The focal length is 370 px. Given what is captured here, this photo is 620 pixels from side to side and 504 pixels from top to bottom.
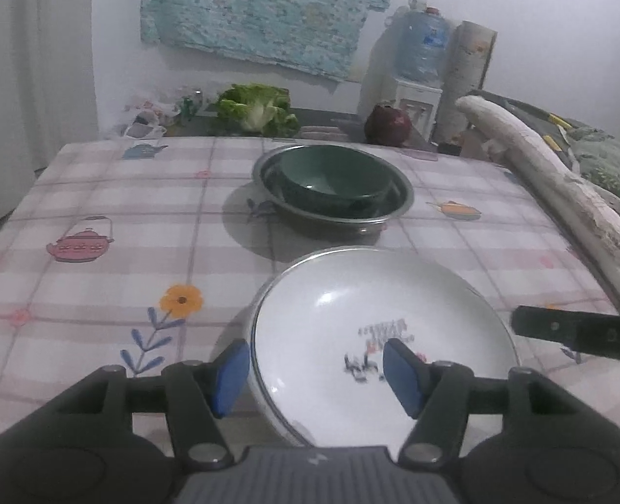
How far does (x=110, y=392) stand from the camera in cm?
7.7

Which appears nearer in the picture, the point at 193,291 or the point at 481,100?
the point at 193,291

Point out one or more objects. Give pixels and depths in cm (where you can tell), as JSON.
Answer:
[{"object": "steel bowl", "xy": [399, 209], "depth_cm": 34.5}, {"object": "white plate", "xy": [378, 341]}, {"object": "green bowl", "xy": [335, 179], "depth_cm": 42.0}]

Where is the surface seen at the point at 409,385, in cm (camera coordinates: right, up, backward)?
(3.1, -4.1, -10.5)

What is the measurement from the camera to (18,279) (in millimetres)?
263

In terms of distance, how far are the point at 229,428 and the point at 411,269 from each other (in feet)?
0.601

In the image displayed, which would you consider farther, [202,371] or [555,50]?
[555,50]

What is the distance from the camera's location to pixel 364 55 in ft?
6.218

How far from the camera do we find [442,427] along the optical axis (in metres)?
0.068

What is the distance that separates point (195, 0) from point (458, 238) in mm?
1948

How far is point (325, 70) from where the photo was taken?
192.6cm

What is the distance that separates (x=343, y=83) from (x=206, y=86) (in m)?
0.801

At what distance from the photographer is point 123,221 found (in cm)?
35.1

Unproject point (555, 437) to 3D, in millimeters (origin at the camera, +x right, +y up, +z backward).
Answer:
(49, -37, -54)

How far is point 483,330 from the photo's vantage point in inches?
9.40

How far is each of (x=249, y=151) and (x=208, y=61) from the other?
66.35 inches

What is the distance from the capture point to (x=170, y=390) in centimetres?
8.4

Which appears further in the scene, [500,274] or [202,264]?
[500,274]
